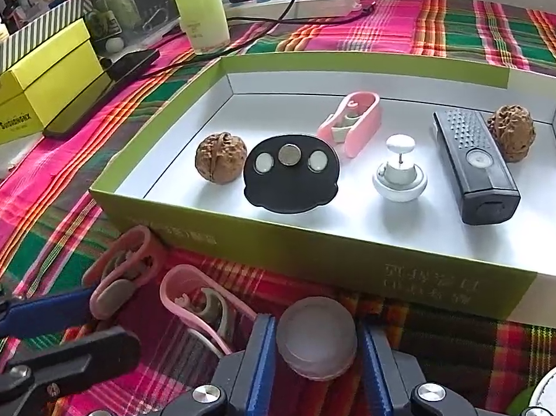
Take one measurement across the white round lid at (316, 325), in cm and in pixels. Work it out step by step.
Actual size ≈ 2.9 cm
Opposite edges: (316, 296), (316, 380)
Size in pixels = 380 - 296 = 84 px
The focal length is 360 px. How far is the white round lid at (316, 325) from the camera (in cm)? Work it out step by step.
Distance from the camera = focal length × actual size / size in pixels = 360 × 2.9 / 84 = 12.4 cm
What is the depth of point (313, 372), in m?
0.113
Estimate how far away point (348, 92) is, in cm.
23.0
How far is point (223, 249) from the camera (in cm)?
15.3
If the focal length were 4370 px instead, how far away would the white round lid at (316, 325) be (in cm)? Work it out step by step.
Distance from the camera = focal length × actual size / size in pixels = 4370 × 2.9 / 84 = 150.9 cm
